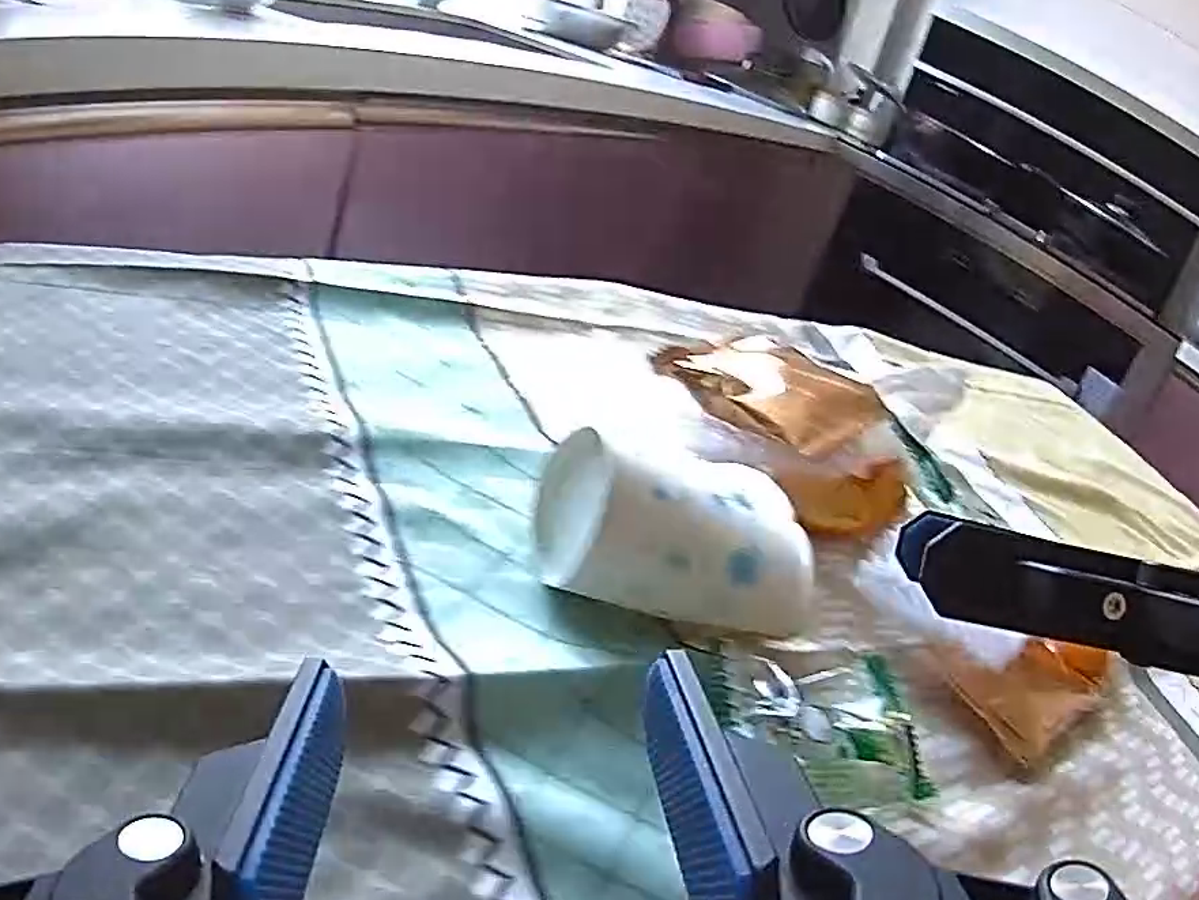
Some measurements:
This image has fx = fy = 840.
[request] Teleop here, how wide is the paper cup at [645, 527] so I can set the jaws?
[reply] 5 cm
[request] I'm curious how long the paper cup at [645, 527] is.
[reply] 10 cm
